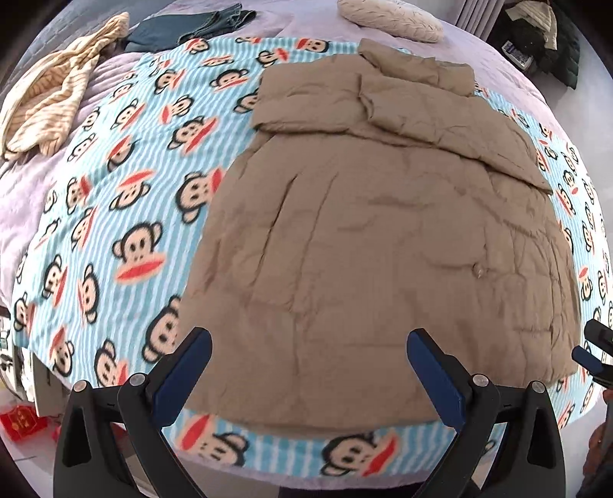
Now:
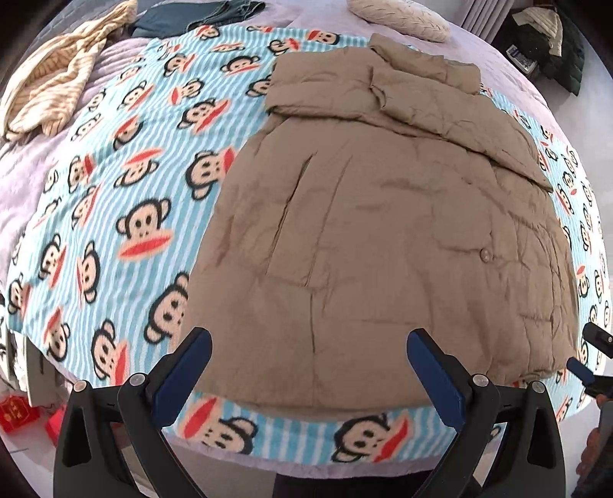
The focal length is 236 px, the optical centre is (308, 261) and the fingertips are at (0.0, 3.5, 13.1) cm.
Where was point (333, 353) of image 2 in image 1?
[317, 375]
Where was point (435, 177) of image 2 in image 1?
[426, 190]
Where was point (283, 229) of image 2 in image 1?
[267, 253]
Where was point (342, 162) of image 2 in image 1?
[327, 180]
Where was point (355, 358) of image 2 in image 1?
[339, 379]
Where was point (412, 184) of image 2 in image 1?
[400, 199]
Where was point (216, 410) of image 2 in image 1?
[209, 425]
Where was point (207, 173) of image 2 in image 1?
[195, 196]
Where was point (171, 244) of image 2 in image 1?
[164, 268]
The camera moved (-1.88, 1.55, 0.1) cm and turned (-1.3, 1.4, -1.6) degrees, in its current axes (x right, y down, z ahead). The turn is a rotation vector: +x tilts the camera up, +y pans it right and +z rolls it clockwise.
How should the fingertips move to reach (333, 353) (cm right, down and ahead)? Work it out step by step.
Same point in image 1: (317, 375)
Lens distortion: small
Corrected for the turn = (317, 375) rotated by (1.3, -1.4, 1.6) degrees = (308, 369)
Disparity in x = 308 - 333 = -25 px
Pixels from centre = 308 - 308 = 0 px
Depth = (focal length * move right - pixels from centre * move ahead) / disparity = (236 * (-1.88) - 0 * 0.1) / (-25) = (-443.68 - 0) / (-25) = -443.68 / (-25) = 17.7 cm
Right of the camera ~ 2.0 cm
Down from the camera ~ 7.4 cm
Offset = (right, down, depth) - fingertips = (2.0, 7.4, 17.7) - (0.0, 3.5, 13.1) = (2.0, 3.9, 4.6) cm
Between the fingers? no
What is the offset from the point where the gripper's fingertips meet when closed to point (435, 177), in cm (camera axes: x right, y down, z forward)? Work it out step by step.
Same point in image 1: (426, 190)
Lens distortion: too large to triangulate
Depth by eye ~ 22.9 cm
Right of the camera ~ 14.5 cm
Down from the camera ~ -9.5 cm
Offset = (right, down, depth) - fingertips = (14.5, -9.5, 22.9) - (0.0, 3.5, 13.1) = (14.5, -13.0, 9.8) cm
Between the fingers? no
